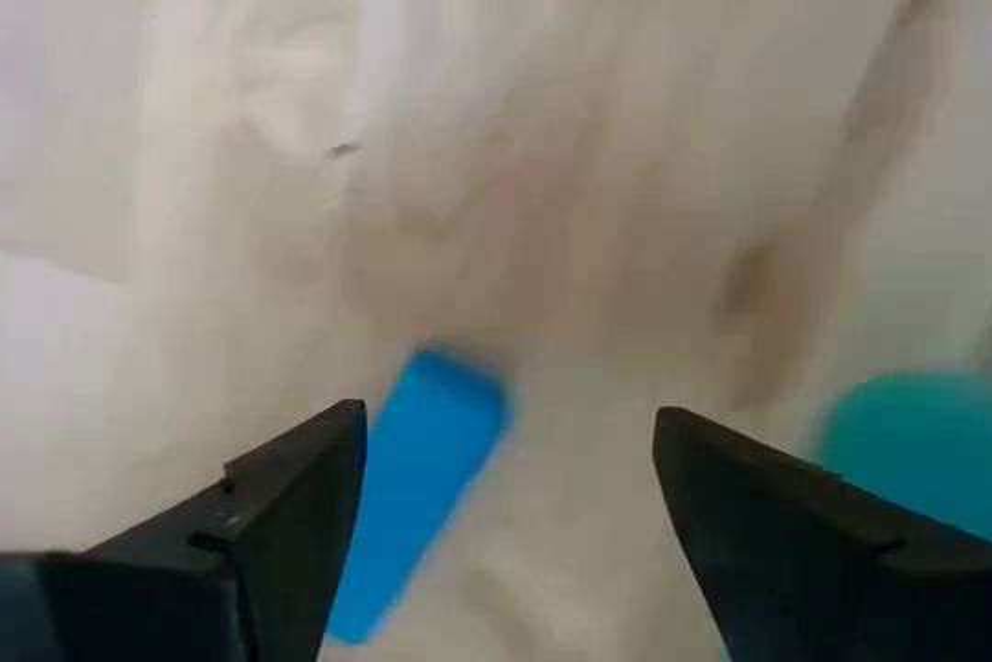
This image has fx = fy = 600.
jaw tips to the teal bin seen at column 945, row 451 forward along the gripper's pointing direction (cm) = 2.5
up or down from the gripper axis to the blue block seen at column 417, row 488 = down
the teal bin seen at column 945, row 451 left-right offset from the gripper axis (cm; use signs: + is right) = +10.4
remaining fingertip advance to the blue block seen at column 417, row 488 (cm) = 2.5
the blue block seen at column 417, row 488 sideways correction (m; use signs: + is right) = -0.020
